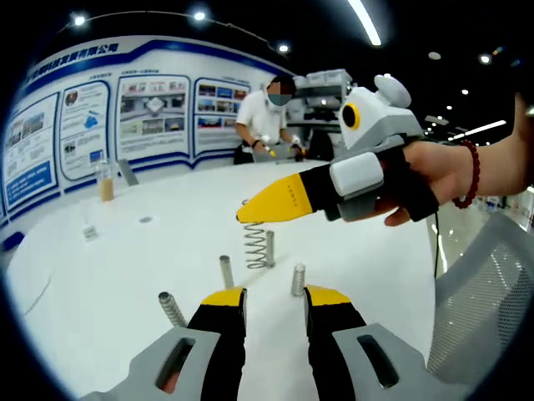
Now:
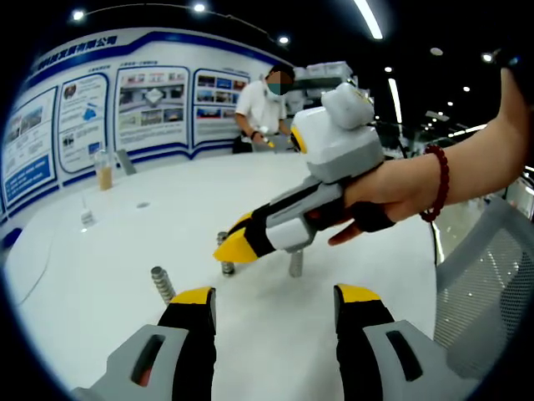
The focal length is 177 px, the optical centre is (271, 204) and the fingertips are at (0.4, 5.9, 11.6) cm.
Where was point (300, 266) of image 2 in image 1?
[302, 286]
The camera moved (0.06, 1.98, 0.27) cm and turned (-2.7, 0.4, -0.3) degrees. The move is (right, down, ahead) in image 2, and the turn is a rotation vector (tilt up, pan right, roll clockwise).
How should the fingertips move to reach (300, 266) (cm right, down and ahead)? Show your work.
Same point in image 1: (302, 286)
Lens distortion: too large to triangulate
Depth ≈ 20.9 cm
Right of the camera ≈ 3.6 cm
Down from the camera ≈ 7.7 cm
Offset = (right, down, depth) − fingertips = (3.6, 7.7, 20.9) − (0.4, 5.9, 11.6) = (3.2, 1.8, 9.3) cm
Would the fingertips close on that exact spot? no
